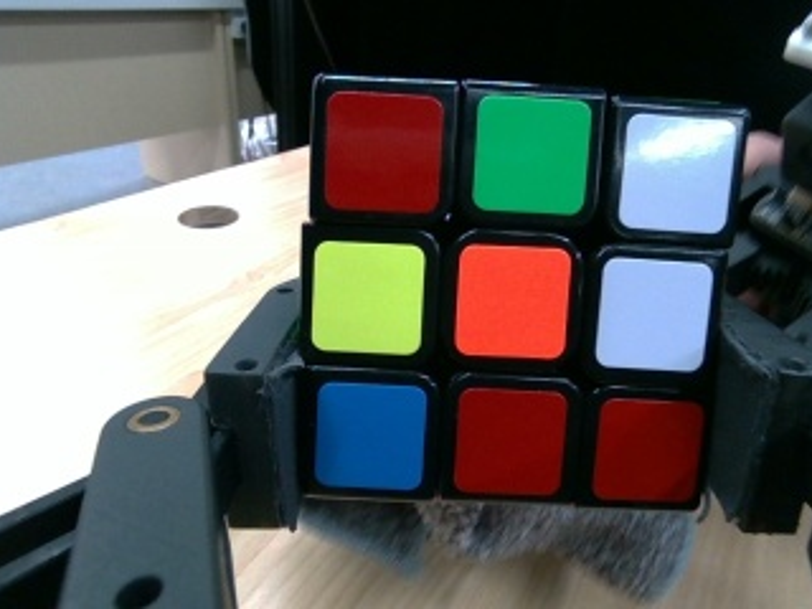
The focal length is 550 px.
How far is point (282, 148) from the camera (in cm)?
153.0
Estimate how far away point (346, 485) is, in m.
0.085
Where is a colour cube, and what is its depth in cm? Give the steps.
Pixel: (518, 232)
Edges: (510, 499), (529, 84)
Size in the image = sqrt((529 - 510)^2 + (499 - 84)^2) = 415 px
Physical size ≈ 6.2 cm
Depth = focal length * physical size / size in the image = 550 * 6.2 / 415 = 8.2 cm
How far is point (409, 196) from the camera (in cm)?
8.0
